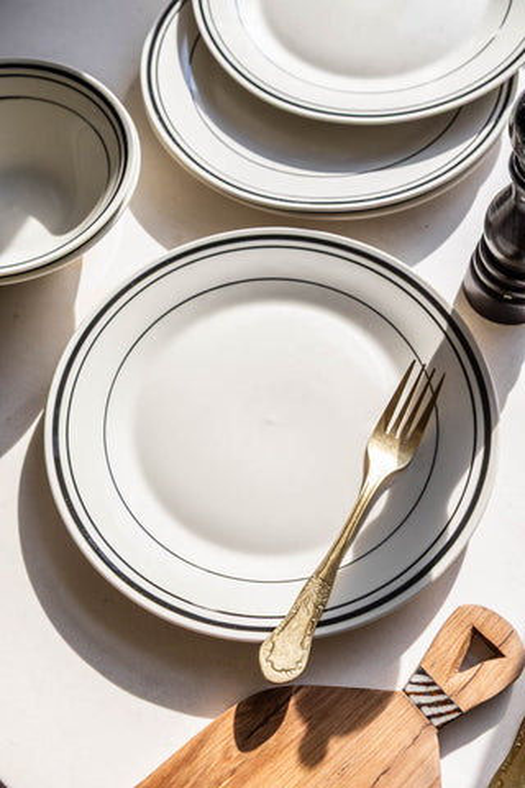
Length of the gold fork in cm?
20 centimeters.

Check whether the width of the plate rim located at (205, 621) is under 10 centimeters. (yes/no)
No.

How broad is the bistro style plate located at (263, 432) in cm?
27 centimeters.

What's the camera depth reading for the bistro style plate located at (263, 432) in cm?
80 centimeters.

